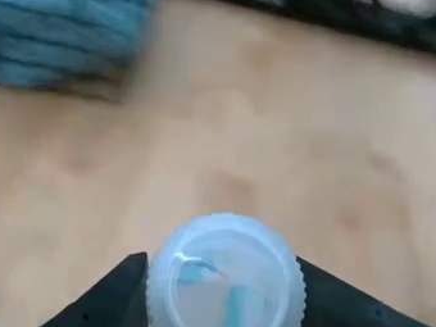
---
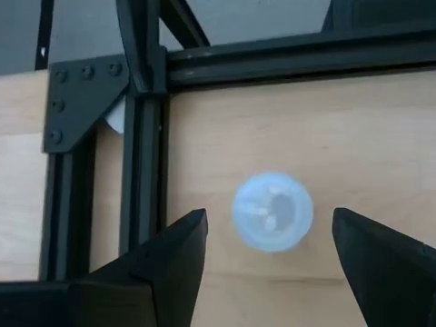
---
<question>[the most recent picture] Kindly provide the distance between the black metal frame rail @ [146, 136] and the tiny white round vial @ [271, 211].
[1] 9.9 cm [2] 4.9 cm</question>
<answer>1</answer>
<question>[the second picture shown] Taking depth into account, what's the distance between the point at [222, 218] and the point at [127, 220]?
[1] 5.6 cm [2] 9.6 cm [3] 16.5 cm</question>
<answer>1</answer>
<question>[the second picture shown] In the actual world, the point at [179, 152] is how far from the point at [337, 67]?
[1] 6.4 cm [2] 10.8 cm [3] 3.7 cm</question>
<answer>2</answer>
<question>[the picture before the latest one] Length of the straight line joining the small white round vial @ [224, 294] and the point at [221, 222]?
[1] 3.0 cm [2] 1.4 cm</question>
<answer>2</answer>
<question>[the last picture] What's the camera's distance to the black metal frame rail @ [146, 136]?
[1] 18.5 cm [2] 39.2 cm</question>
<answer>1</answer>
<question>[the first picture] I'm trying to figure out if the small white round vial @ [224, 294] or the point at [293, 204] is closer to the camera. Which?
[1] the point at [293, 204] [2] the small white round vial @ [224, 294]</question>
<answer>2</answer>
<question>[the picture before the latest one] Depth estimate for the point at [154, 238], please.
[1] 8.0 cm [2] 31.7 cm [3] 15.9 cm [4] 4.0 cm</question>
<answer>2</answer>
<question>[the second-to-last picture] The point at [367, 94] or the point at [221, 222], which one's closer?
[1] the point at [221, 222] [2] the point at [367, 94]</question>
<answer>1</answer>
